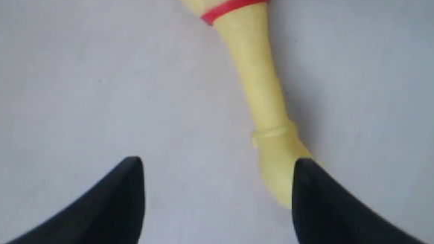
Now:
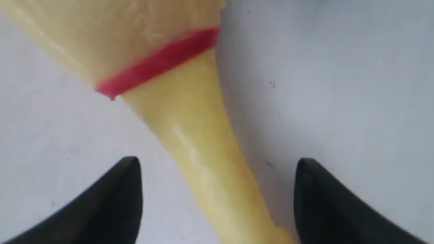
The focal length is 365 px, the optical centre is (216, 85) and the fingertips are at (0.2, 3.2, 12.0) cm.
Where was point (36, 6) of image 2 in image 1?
out of view
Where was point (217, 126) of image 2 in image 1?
[263, 44]
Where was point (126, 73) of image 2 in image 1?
[222, 3]
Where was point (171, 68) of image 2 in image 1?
[246, 5]
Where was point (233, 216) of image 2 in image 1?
[264, 95]
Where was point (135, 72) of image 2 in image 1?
[227, 4]
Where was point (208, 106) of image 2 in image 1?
[260, 31]
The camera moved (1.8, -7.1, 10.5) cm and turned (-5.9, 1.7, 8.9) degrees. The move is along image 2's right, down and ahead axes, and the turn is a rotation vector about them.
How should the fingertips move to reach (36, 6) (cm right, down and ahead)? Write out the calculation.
Match in image 1: out of view, so can't triangulate
Depth ≈ 11.6 cm
Right of the camera = (x − centre x) × depth / focal length = (36 − 216) × 11.6 / 365 = -5.7 cm
Down from the camera = (y − centre y) × depth / focal length = (6 − 85) × 11.6 / 365 = -2.5 cm
Offset = (right, down, depth) − fingertips = (-5.7, -2.5, 11.6) − (0.2, 3.2, 12.0) = (-5.9, -5.7, -0.4) cm
Between the fingers? no
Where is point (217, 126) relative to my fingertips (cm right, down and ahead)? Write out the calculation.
Match in image 1: (263, 44)
Lens distortion: small
Corrected for the turn = (263, 44) rotated by (5.9, -1.7, -8.9) degrees = (243, 0)
Parallax in y = 0 − 126 = -126 px
Pixels from centre = 0 − 85 = -85 px
Depth = (focal length × move down − pixels from centre × move ahead) / parallax = (365 × (-7.1) − (-85) × 10.5) / (-126) = (-2591.5 − (-892.5)) / (-126) = -1699 / (-126) = 13.5 cm
Right of the camera = (x − centre x) × depth / focal length = (217 − 216) × 13.5 / 365 = 0.0 cm
Down from the camera = (y − centre y) × depth / focal length = (126 − 85) × 13.5 / 365 = 1.5 cm
Offset = (right, down, depth) − fingertips = (0.0, 1.5, 13.5) − (0.2, 3.2, 12.0) = (-0.2, -1.7, 1.5) cm
Between the fingers? no
